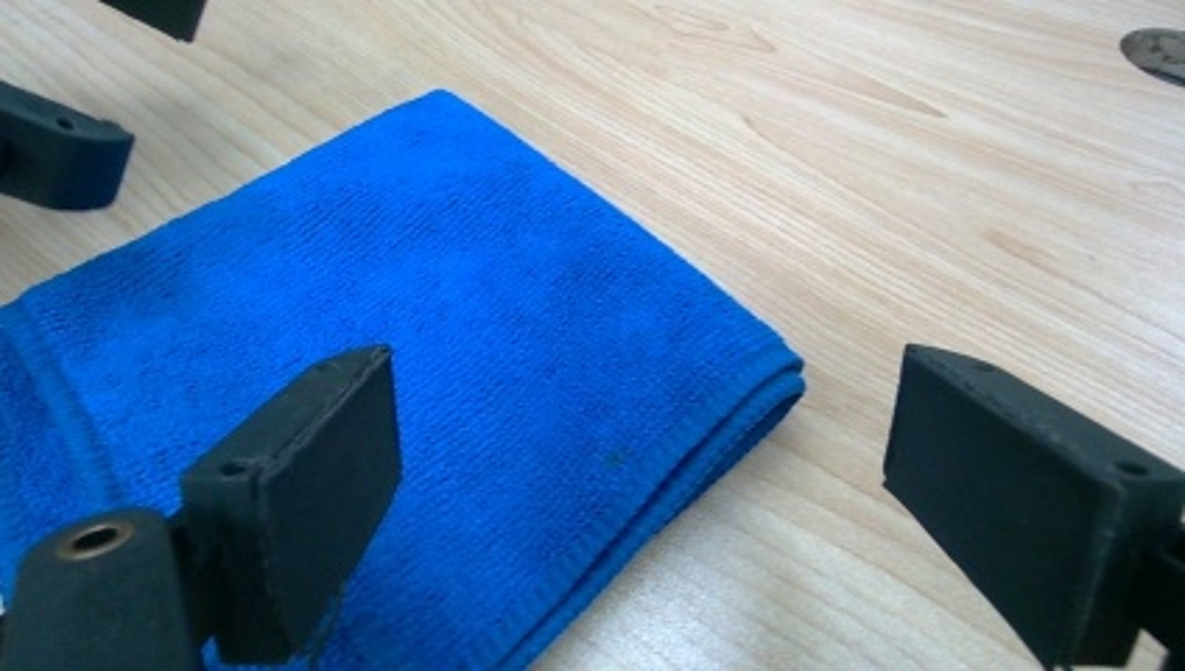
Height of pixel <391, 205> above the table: 0.9 in
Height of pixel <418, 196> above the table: 0.9 in
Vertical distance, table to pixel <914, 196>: 0.0 in
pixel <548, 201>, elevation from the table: 0.9 in
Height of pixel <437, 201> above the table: 0.9 in
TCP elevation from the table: 1.6 in
